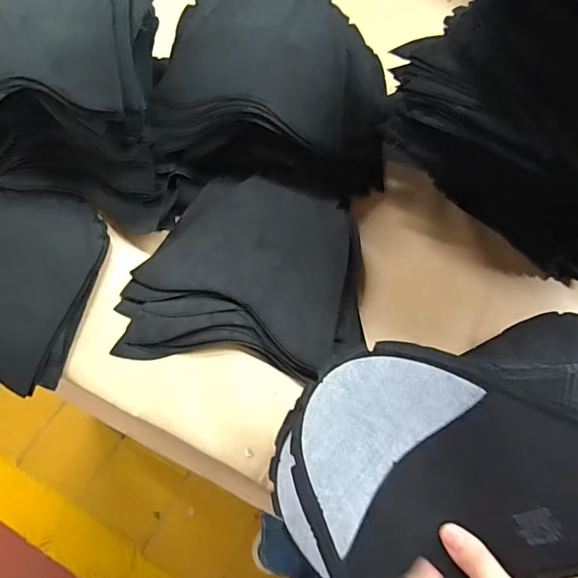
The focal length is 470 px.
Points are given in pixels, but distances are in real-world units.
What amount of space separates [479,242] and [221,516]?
2.870 feet

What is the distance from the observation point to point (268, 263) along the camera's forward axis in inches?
21.51

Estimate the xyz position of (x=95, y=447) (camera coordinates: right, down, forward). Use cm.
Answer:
(-47.4, 38.5, 114.1)

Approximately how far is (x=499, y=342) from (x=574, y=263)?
0.522 feet

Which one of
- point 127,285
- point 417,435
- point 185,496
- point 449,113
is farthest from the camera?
point 185,496

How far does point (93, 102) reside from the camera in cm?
53.1

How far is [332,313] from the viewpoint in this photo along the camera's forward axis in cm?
52.4

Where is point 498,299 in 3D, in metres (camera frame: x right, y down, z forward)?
(0.244, 0.012, 0.559)

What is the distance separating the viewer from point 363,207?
628 mm

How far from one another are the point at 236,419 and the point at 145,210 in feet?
0.967

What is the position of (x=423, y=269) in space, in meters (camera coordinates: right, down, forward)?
(0.165, -0.025, 0.582)

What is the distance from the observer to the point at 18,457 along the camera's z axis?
1.179 meters

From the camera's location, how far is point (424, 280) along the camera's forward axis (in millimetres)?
576

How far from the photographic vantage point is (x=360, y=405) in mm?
379

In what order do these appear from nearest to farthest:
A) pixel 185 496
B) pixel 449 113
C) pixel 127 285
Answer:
pixel 449 113 < pixel 127 285 < pixel 185 496

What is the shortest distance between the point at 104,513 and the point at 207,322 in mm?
817

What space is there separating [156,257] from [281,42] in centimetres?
30.3

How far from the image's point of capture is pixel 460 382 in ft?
1.076

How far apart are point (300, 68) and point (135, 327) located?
0.365 meters

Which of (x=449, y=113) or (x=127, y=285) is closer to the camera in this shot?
(x=449, y=113)

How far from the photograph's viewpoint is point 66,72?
0.537 m

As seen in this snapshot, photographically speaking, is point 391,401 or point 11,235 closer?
point 391,401
